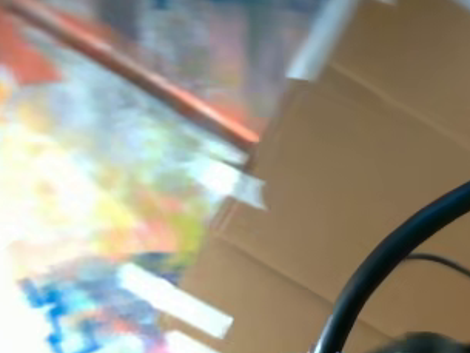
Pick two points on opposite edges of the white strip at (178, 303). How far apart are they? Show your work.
Real span ≈ 23.5 cm
Opposite edges: (121, 271), (225, 330)
Apparent span = sqrt((225 - 121)^2 + (330 - 271)^2) = 120 px
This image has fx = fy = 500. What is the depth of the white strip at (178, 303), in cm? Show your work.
Depth = focal length * real span / apparent span = 500 * 23.5 / 120 = 97.9 cm
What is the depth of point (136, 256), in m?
0.97
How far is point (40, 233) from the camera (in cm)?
97.7
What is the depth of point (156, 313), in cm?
97.8
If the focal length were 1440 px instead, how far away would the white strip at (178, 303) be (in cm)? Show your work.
Depth = focal length * real span / apparent span = 1440 * 23.5 / 120 = 282.0 cm
